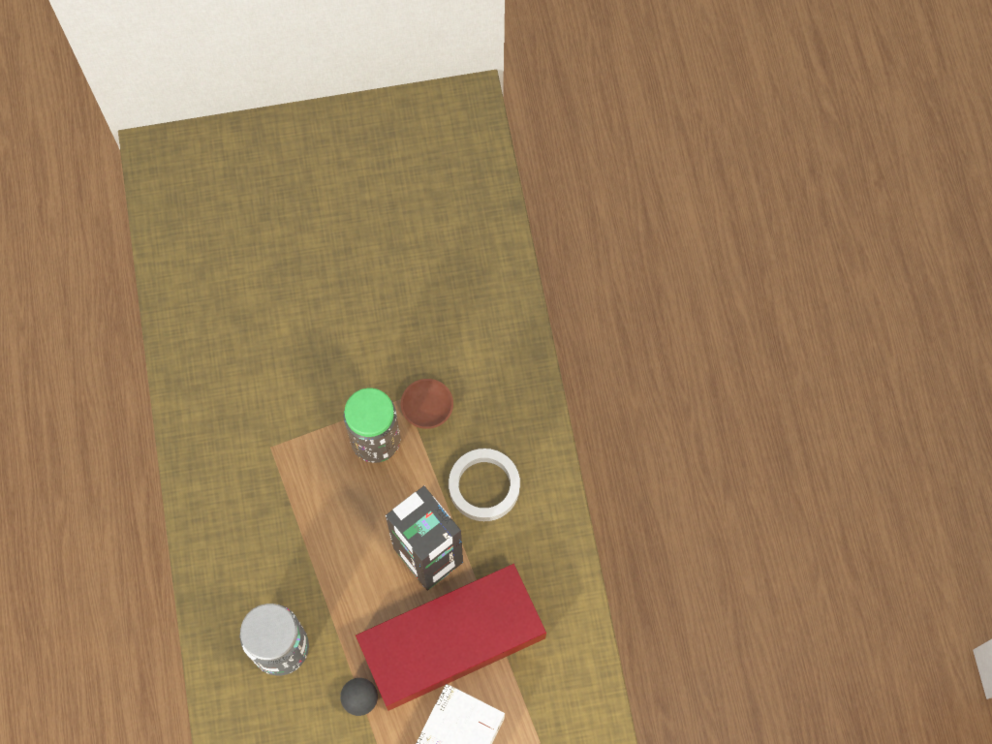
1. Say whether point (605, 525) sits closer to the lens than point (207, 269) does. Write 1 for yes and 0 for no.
0
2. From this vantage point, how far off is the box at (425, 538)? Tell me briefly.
That's 2.14 m.
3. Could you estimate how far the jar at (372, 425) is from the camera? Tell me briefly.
I'd estimate 2.26 m.
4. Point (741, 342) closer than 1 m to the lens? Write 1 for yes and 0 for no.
0
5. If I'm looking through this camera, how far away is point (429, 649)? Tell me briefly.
Roughly 2.25 m.
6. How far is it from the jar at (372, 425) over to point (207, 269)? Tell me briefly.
Around 0.42 m, point to point.
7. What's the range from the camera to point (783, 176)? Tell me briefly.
Somewhere near 3.53 m.
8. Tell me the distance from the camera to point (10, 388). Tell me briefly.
The depth is 3.37 m.
